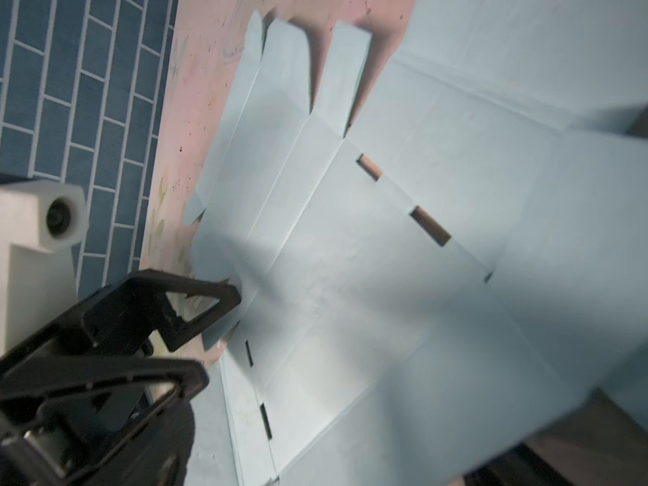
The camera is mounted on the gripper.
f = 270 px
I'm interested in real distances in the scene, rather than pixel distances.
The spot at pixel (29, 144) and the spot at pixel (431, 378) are 0.693 m apart.
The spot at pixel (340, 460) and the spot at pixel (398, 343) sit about 0.063 m from each other.
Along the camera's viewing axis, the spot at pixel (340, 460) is 0.125 m out.
